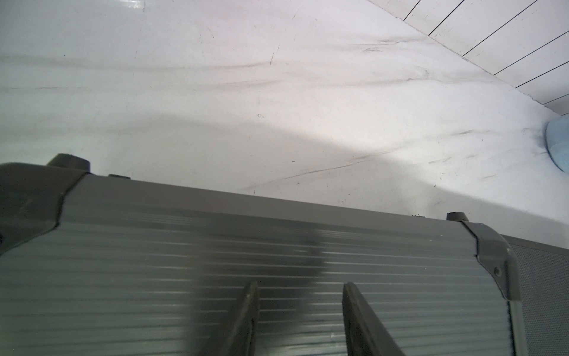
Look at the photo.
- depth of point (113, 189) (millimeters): 99
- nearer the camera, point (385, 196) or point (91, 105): point (91, 105)
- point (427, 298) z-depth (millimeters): 128
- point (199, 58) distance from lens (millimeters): 208
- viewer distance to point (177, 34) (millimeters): 208
